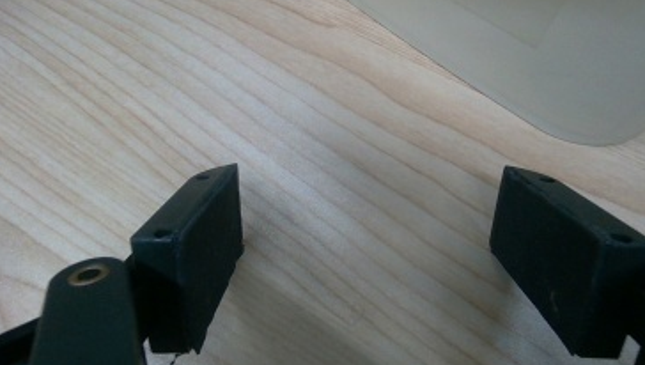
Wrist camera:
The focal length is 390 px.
Q: Please identify which of the cream bucket near column 555, row 43 and pixel column 185, row 130 is nearest the camera.
A. the cream bucket near column 555, row 43
B. pixel column 185, row 130
A: A. the cream bucket near column 555, row 43
Q: How far apart are pixel column 445, row 202 and the cream bucket near column 555, row 43 in real space, point to point?
A. 8.1cm
B. 5.6cm
A: B. 5.6cm
Q: i need the depth for pixel column 594, row 312
A. 6.6cm
B. 13.4cm
A: A. 6.6cm
